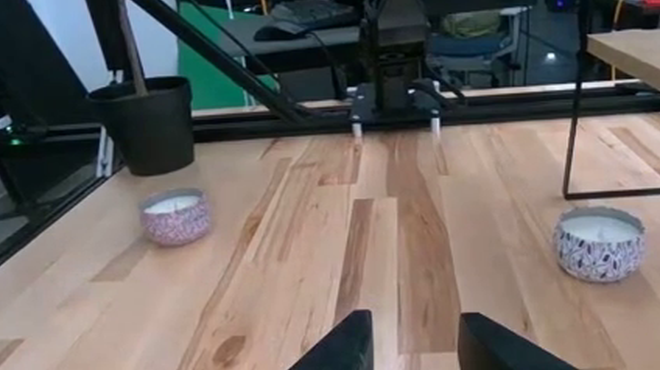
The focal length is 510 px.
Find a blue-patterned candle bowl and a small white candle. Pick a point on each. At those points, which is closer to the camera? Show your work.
Blue-patterned candle bowl: at (175, 218), depth ~ 44.8 cm
Small white candle: at (593, 227), depth ~ 37.2 cm
Depths: 37.2 < 44.8
Closer: small white candle
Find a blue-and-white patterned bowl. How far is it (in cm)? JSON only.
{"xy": [601, 258], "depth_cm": 34.7}
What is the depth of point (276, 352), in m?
0.326
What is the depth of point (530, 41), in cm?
325.3
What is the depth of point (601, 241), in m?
0.345
